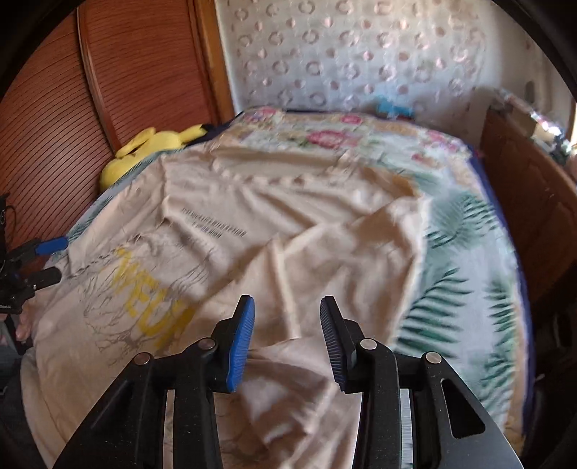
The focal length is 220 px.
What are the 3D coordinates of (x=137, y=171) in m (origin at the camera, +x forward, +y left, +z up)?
(0.405, 0.341, 0.170)

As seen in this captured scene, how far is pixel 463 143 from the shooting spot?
0.958m

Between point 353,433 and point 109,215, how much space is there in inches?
16.09

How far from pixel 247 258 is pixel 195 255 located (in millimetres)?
58

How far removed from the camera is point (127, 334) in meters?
0.161

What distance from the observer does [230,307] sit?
0.546ft

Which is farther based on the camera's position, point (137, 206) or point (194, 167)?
point (194, 167)

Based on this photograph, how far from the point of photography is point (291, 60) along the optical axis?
148.2 cm

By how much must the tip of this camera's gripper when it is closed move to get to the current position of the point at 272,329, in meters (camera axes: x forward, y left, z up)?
(0.026, 0.012, -0.024)

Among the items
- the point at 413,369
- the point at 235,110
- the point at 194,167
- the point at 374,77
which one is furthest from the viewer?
the point at 235,110

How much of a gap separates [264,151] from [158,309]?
274mm

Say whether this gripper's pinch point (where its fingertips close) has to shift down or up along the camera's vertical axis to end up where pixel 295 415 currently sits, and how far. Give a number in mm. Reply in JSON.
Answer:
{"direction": "down", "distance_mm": 67}

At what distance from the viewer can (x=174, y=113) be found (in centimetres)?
92.2

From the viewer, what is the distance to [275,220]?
233mm

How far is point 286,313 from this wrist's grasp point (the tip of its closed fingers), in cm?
3.5

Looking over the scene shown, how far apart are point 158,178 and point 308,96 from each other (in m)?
1.923

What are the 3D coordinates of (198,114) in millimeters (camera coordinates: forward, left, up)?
(1079, 525, 776)

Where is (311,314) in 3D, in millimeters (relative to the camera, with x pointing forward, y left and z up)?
(156, -17, -49)

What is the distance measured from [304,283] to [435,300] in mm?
117

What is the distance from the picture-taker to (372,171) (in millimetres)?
261

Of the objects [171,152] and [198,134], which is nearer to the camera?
[171,152]

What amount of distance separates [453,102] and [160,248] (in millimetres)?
2162

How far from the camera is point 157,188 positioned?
313mm

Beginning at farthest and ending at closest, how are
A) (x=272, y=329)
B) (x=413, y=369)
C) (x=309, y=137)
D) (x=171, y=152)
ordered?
(x=309, y=137), (x=171, y=152), (x=272, y=329), (x=413, y=369)

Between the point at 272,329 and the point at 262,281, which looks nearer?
the point at 272,329

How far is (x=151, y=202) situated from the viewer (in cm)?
28.8

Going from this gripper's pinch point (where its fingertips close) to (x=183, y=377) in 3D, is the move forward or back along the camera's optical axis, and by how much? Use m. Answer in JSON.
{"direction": "back", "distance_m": 0.073}
